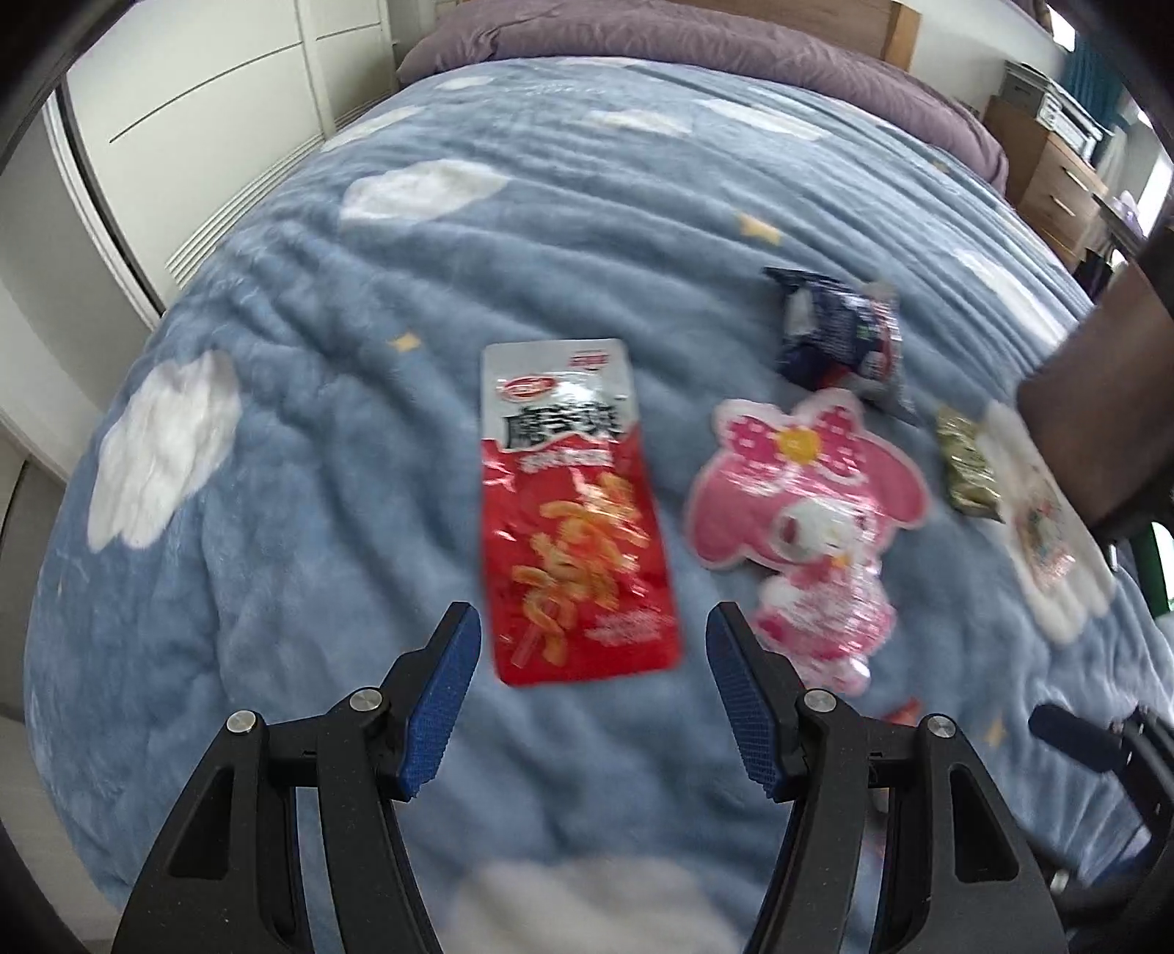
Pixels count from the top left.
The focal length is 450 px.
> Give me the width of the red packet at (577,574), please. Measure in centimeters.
That'd be about 6.1 cm.
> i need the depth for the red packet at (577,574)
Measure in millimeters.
I'd say 148 mm.
